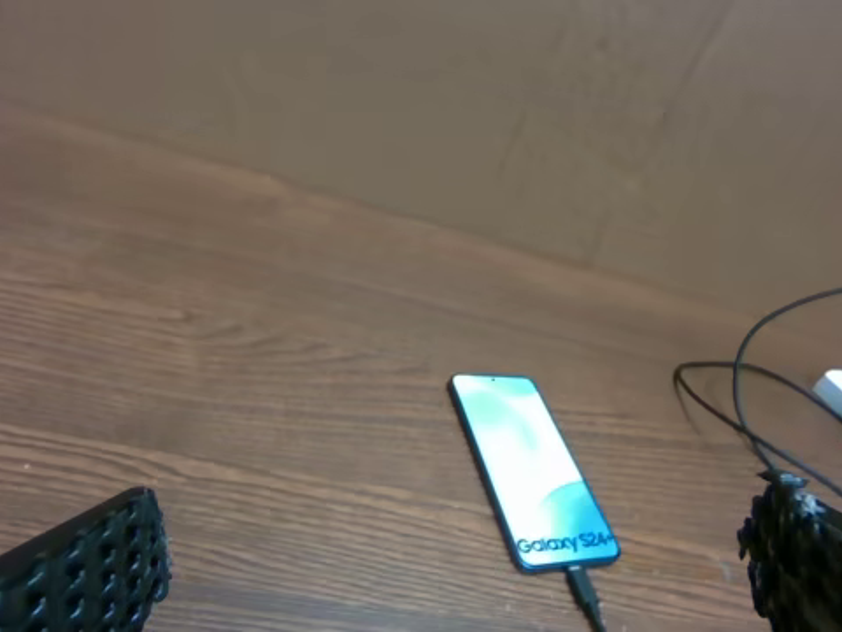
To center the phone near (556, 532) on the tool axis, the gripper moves 73 mm right and 201 mm down.
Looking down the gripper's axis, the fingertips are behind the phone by 186 mm.
